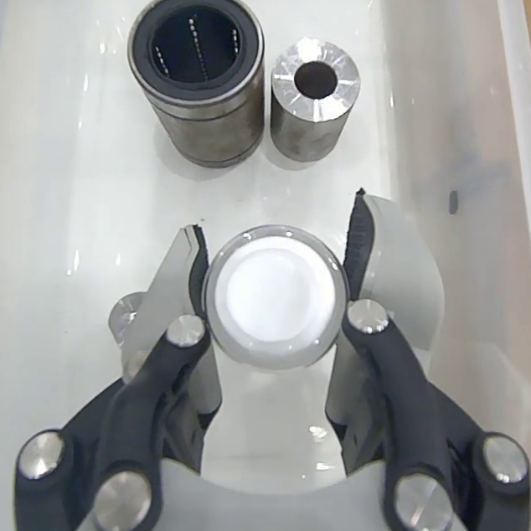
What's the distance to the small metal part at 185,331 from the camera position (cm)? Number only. 8.8
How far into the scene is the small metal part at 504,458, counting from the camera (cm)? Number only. 6.9
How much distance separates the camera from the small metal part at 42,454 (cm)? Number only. 6.8
